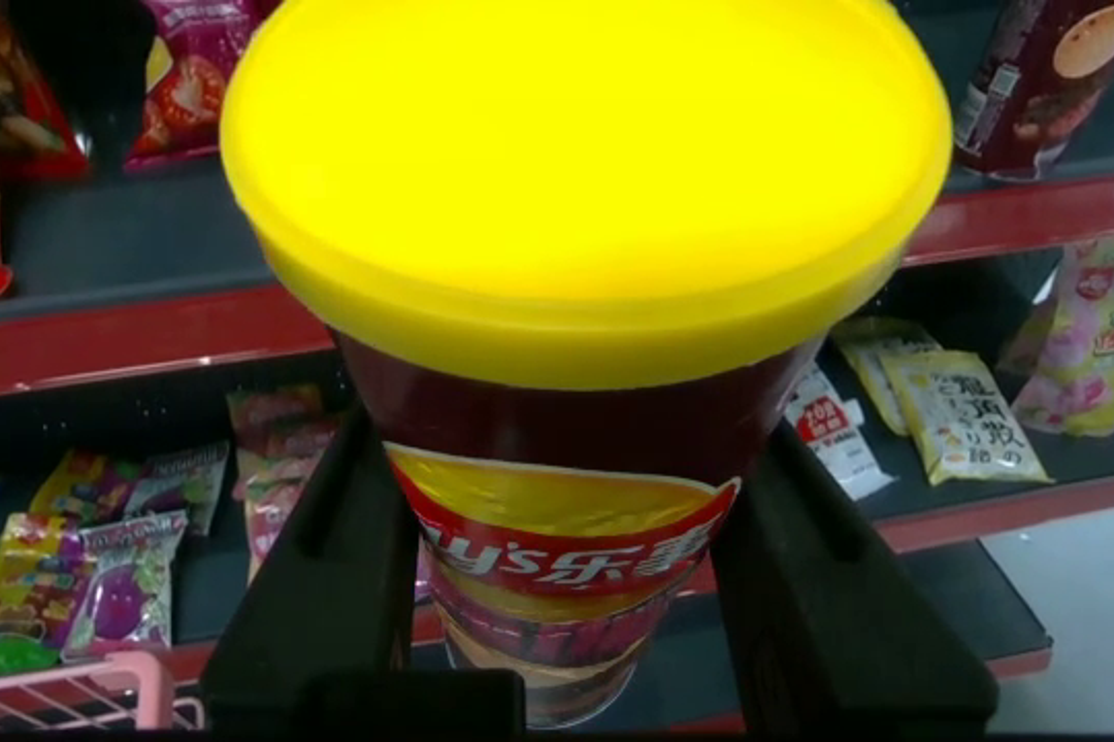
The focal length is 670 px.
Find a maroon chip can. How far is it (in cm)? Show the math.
Pixel: (1063, 40)
Edges: (991, 40), (1094, 105)
Size in the image = sqrt((1094 - 991)**2 + (105 - 40)**2) = 122 px
Actual size ~ 7.1 cm
Depth = focal length * actual size / size in the image = 670 * 7.1 / 122 = 39.0 cm
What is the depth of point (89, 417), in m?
0.80
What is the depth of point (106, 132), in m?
0.51
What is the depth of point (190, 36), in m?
0.44
